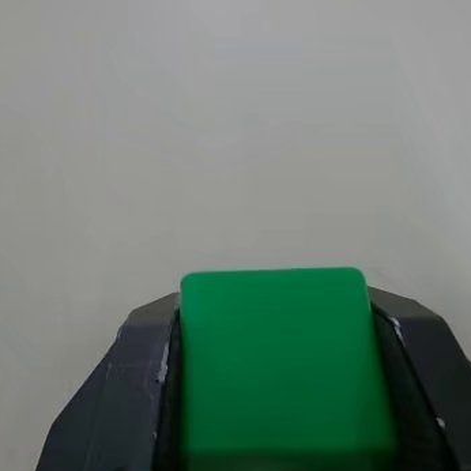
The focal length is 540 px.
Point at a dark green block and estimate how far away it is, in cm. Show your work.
Pixel: (281, 379)
Endpoints: (182, 393), (386, 391)
Size in pixels = √((386 - 182)² + (393 - 391)²) = 204 px
Actual size ≈ 2.7 cm
Depth = focal length × actual size / size in pixels = 540 × 2.7 / 204 = 7.1 cm
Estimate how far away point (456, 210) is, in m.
0.120
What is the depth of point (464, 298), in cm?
10.7
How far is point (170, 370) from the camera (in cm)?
7.0
